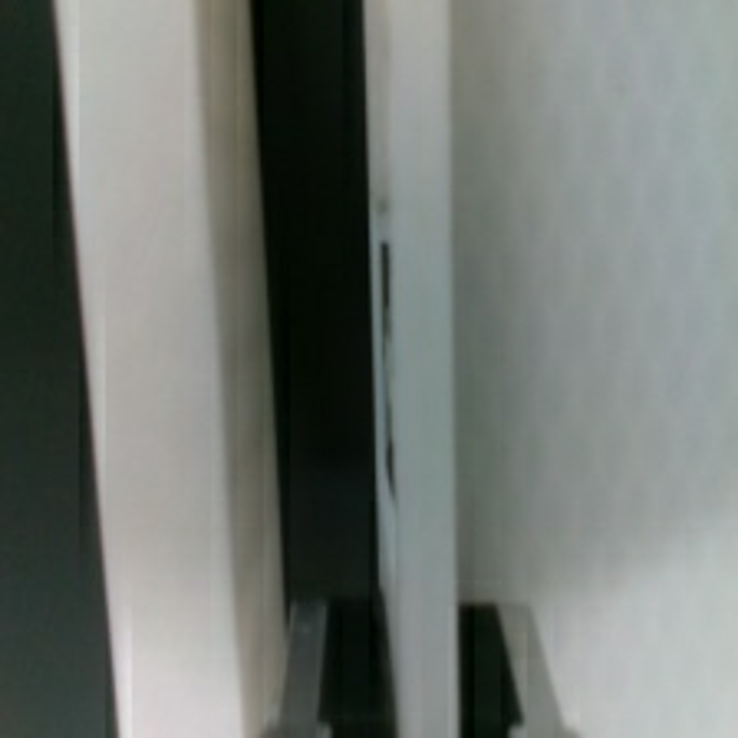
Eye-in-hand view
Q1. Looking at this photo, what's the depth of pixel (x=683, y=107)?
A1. The camera is 9.0 centimeters from pixel (x=683, y=107).

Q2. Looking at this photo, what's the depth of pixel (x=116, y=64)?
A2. The camera is 7.6 centimeters from pixel (x=116, y=64).

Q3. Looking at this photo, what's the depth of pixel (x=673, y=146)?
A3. The camera is 8.2 centimeters from pixel (x=673, y=146).

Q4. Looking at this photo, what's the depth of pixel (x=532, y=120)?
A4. The camera is 7.7 centimeters from pixel (x=532, y=120).

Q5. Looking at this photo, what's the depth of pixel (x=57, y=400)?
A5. The camera is 11.1 centimeters from pixel (x=57, y=400).

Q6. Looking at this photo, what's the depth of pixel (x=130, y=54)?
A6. The camera is 7.6 centimeters from pixel (x=130, y=54).

